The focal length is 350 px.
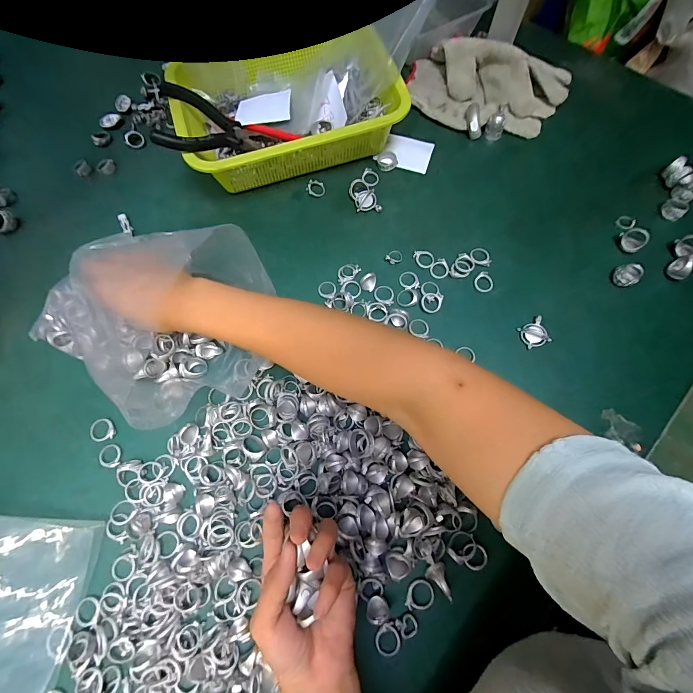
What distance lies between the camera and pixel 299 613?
247 mm

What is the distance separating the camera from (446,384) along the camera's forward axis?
0.214m

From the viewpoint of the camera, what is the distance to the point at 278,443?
0.349 metres

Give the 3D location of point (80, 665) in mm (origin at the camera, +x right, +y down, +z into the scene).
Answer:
(-225, 270, 295)

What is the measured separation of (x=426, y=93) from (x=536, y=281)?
1.028 feet

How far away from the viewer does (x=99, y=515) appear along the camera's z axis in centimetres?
33.3

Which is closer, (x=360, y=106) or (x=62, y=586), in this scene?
(x=62, y=586)

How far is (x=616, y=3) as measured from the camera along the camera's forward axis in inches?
43.64

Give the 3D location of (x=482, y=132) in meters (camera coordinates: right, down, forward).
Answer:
(0.188, -0.295, 0.481)

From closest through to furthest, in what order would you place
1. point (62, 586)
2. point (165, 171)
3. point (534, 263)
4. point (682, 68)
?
1. point (62, 586)
2. point (534, 263)
3. point (165, 171)
4. point (682, 68)

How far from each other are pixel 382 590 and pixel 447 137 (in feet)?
1.793

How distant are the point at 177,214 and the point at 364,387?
0.360 metres

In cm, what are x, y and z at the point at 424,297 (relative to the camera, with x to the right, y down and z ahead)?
(8.9, -5.5, 39.7)

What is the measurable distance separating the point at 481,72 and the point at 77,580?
0.784m

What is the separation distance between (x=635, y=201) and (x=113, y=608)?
2.369 feet

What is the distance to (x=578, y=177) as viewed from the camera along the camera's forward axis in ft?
1.521

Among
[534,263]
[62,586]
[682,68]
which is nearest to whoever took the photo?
[62,586]

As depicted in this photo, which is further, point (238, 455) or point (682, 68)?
point (682, 68)

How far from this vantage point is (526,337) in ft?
1.244

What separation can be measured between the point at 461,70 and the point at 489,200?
0.199 meters

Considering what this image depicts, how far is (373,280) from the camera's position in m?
0.403

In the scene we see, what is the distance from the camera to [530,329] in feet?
1.244

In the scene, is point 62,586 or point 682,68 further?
point 682,68
